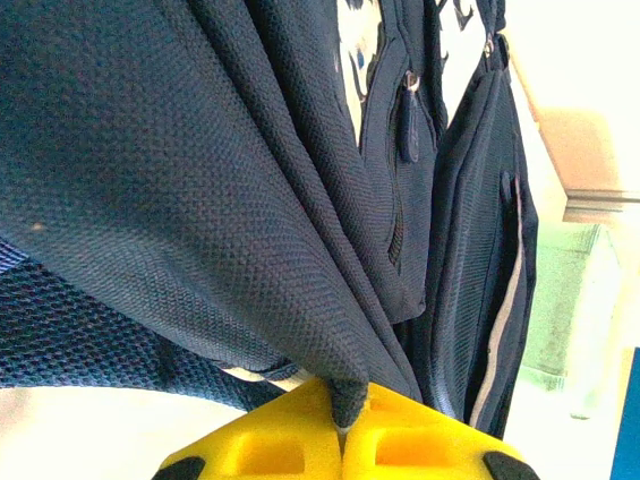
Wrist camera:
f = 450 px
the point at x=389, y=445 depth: 7.1 centimetres
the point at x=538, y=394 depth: 52.3 centimetres
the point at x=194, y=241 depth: 7.0 centimetres
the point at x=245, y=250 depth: 7.4 centimetres
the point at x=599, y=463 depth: 63.7 centimetres
